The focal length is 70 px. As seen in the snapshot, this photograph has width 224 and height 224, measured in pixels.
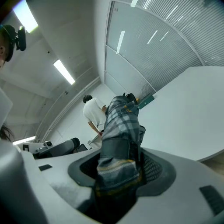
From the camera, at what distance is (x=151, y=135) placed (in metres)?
0.32

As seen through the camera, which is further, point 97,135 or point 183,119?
point 97,135

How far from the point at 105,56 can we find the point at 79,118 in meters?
2.84

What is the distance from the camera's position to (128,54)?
1.06 m

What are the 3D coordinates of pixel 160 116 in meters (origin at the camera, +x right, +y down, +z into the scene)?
(0.328, 0.031, 0.376)

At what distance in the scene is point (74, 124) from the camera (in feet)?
10.24

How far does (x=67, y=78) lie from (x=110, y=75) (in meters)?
1.45

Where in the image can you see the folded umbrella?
(120, 127)

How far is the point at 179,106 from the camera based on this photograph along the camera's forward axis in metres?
0.27

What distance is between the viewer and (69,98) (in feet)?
10.35

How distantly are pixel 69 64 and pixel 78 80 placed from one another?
0.89 metres

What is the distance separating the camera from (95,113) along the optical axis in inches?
55.88

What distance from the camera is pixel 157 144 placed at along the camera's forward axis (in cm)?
24.4

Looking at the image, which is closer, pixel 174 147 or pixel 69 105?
pixel 174 147

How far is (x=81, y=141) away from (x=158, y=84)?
12.417 ft

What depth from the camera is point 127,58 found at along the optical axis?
46.08 inches

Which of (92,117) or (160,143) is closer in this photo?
(160,143)

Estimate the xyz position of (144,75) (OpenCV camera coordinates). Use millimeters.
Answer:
(662, -799, 1189)
